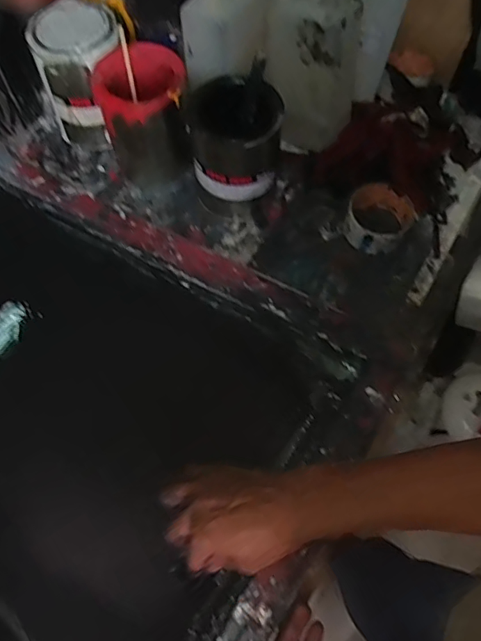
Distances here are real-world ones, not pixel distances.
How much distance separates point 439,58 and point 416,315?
378mm

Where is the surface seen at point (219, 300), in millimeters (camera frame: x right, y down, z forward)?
(-23, -22, 575)

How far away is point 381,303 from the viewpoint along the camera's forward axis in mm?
615

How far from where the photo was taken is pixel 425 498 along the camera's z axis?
39.5 centimetres

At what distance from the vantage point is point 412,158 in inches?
26.23

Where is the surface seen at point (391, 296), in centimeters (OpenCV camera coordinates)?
(18.4, -2.9, 62.3)

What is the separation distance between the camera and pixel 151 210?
26.60 inches

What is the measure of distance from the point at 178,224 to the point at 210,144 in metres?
0.130

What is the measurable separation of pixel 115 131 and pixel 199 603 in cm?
52.2

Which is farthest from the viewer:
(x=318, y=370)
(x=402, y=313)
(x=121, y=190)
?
(x=121, y=190)

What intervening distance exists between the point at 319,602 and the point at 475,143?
101.0 centimetres

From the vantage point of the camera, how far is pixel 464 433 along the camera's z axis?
112.7 centimetres

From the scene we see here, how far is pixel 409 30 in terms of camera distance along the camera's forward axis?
71.8 cm

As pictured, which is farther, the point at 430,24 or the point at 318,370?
the point at 430,24

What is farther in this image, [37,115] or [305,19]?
[37,115]

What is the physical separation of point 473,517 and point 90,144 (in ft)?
2.110

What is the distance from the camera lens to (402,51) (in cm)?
73.7

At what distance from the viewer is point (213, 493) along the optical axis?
1.394 feet

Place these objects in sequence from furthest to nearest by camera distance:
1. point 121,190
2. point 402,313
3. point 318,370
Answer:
1. point 121,190
2. point 402,313
3. point 318,370

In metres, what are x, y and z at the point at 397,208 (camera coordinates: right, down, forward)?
(0.201, -0.142, 0.654)

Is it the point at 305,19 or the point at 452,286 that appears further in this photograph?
the point at 452,286

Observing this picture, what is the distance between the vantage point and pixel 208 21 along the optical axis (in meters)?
0.553

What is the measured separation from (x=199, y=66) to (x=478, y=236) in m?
0.408
